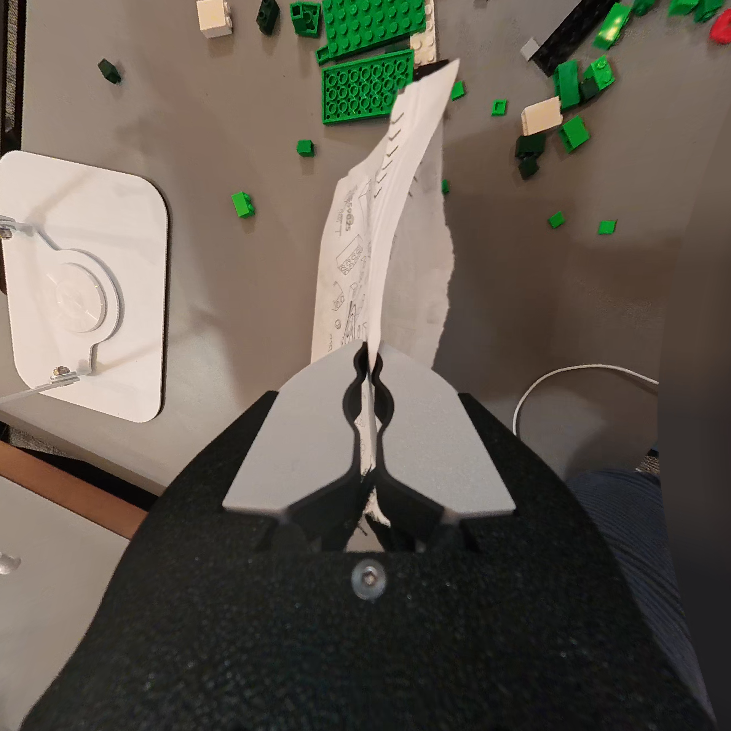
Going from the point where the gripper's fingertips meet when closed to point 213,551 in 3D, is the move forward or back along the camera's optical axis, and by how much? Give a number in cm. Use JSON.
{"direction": "back", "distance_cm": 8.7}

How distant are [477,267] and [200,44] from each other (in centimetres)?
26.0

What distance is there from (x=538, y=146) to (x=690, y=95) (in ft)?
0.29

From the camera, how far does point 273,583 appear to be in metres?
0.05

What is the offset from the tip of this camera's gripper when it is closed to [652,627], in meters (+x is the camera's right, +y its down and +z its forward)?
(0.128, 0.126, -0.007)

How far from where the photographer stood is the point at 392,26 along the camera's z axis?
19.5 cm

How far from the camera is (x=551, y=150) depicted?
20.5 cm

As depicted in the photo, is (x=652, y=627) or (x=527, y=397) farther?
(x=527, y=397)

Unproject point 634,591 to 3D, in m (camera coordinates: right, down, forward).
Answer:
(0.128, 0.107, 0.146)

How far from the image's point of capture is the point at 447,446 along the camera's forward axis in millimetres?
78

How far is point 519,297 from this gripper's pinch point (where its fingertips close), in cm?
14.9

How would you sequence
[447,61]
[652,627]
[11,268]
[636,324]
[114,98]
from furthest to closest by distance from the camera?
[11,268]
[114,98]
[636,324]
[447,61]
[652,627]

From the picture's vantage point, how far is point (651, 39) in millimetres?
183

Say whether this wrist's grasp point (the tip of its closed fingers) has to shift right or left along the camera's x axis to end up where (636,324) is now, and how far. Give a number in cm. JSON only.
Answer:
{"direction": "right", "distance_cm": 19.4}

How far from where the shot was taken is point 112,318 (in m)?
0.28

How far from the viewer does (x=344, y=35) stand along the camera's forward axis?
0.20 metres

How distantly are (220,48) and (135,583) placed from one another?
12.71 inches

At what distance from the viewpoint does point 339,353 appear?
11.5 centimetres

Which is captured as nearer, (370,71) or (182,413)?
(370,71)

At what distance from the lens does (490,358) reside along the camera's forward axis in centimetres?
24.4

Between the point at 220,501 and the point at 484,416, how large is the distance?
0.230ft

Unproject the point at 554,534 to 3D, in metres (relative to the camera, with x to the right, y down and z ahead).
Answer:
(0.037, 0.033, 0.060)

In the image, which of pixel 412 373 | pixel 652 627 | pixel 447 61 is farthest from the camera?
pixel 447 61

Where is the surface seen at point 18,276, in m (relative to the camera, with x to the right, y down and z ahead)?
(-0.331, -0.084, 0.292)

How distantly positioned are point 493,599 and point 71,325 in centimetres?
38.9

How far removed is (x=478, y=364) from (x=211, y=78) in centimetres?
29.6

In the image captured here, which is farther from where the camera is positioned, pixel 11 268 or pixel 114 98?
pixel 11 268
